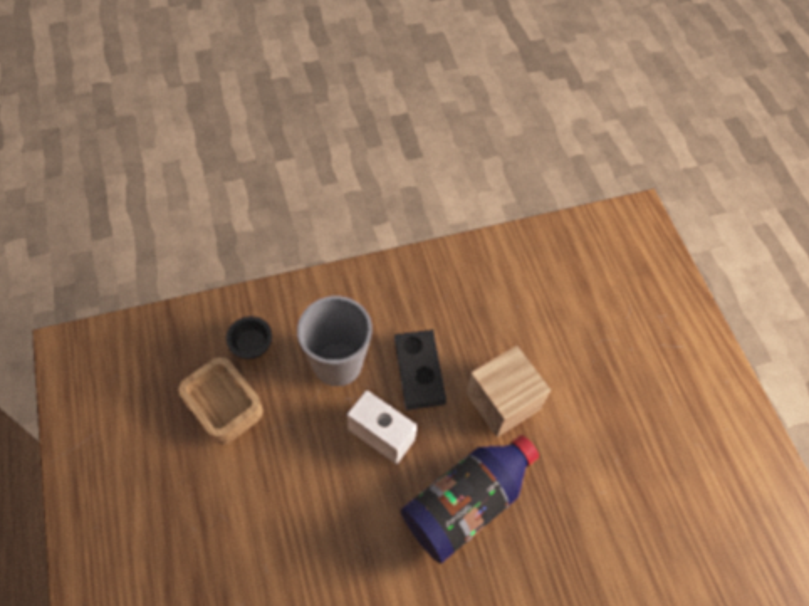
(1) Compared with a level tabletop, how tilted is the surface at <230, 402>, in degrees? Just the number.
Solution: 0
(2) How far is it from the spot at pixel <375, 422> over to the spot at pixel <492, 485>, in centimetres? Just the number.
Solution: 13.3
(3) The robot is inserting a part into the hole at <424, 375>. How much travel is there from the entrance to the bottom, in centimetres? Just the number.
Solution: 1.4
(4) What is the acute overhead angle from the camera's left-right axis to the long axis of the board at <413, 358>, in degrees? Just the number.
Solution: 81
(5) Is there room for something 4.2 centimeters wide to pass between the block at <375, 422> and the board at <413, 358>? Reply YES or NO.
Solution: NO
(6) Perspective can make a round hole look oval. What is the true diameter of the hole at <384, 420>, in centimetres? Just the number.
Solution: 1.6
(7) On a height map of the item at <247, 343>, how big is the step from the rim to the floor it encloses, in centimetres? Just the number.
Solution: 1.5
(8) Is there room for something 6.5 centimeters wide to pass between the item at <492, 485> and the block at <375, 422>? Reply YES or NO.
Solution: NO
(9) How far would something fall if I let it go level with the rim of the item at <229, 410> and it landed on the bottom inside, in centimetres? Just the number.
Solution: 2.1
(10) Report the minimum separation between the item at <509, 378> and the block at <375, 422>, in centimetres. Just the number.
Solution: 7.7
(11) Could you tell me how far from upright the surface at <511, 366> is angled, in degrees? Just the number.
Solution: 90
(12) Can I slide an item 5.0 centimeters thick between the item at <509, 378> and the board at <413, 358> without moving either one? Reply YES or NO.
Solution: NO
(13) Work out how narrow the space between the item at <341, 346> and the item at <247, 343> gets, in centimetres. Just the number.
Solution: 4.6
